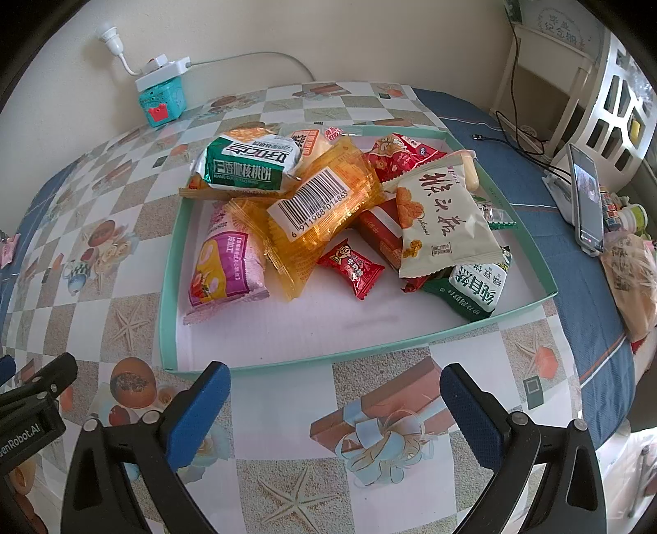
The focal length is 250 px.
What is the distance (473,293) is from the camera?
0.492 feet

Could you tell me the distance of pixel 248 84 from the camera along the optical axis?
370 mm

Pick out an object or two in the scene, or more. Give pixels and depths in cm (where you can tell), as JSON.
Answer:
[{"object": "shallow teal tray", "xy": [288, 362]}, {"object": "pink pack", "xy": [226, 263], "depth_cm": 13.7}, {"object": "orange barcode pack", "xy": [325, 206], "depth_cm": 14.4}, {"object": "small red candy", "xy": [353, 267], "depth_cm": 16.8}, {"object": "plastic bag", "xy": [628, 279]}, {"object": "green pack", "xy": [246, 169], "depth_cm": 13.8}]

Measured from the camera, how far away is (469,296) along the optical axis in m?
0.152

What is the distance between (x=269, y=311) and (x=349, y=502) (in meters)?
0.135

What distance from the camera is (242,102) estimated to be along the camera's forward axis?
1.148ft

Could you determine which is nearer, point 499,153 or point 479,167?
point 479,167

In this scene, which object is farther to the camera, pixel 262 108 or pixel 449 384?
pixel 262 108

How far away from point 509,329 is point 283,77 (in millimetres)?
567

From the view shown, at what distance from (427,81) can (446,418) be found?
63.4cm

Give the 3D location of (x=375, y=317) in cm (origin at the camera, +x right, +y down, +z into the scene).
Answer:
(2.9, 1.9, 16.8)

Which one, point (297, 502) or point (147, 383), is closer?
point (297, 502)

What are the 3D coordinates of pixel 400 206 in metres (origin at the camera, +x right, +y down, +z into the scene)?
(0.044, -0.054, 0.155)

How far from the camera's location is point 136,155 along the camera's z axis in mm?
285

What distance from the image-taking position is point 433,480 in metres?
0.115

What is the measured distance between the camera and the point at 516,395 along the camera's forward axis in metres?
0.141

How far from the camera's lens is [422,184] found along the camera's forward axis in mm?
152

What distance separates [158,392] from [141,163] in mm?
342
